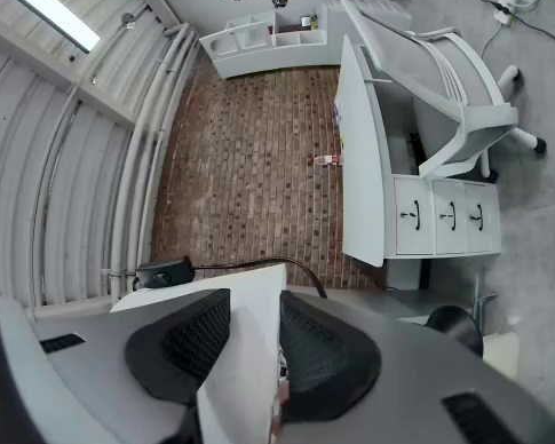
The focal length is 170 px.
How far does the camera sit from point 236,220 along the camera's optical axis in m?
1.389

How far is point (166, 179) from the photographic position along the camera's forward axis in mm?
1526

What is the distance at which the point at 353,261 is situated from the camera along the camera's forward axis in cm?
124.7

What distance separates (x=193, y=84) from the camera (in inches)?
63.16

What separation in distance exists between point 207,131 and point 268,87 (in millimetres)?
771

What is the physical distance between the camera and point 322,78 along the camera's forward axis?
4.553 feet

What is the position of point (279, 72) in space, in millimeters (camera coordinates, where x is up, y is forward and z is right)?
(1564, 1450, 68)

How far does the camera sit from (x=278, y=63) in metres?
1.342

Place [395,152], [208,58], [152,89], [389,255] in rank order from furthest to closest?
1. [208,58]
2. [152,89]
3. [395,152]
4. [389,255]

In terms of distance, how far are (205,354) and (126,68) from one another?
8.310 feet

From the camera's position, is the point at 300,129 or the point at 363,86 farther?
the point at 300,129

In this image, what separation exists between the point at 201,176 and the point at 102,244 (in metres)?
1.234

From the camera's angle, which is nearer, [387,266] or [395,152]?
[395,152]

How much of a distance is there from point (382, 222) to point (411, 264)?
2.956ft

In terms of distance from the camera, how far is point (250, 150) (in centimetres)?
142.3

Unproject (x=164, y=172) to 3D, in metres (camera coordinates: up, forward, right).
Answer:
(0.513, 1.540, -1.189)

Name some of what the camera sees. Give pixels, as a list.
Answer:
- shade wall (237,381)

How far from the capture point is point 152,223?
4.937 ft
